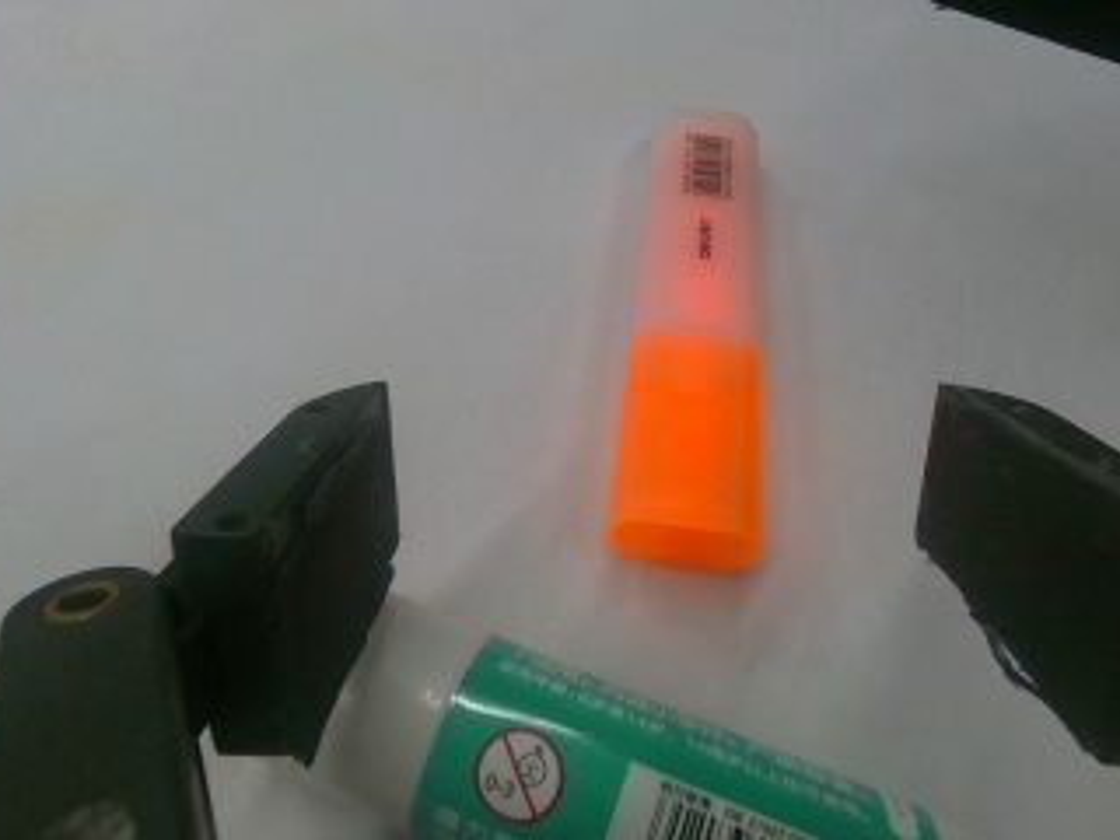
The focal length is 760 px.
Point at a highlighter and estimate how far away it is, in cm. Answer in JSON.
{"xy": [687, 474], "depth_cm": 12.0}
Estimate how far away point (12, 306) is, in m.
0.156
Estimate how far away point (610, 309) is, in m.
0.163
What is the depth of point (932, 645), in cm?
12.1
